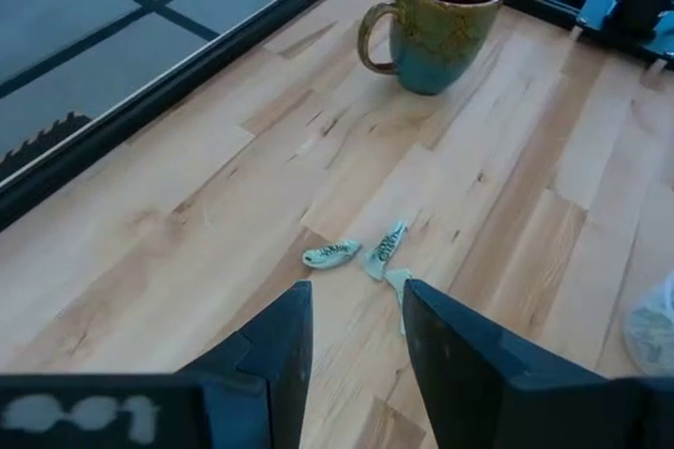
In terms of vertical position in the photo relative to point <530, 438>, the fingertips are further up.
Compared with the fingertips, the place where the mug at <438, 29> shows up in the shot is higher.
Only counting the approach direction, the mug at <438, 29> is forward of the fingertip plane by 31.2 cm.
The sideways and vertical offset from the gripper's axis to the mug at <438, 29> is 9.2 cm right and 10.2 cm up.
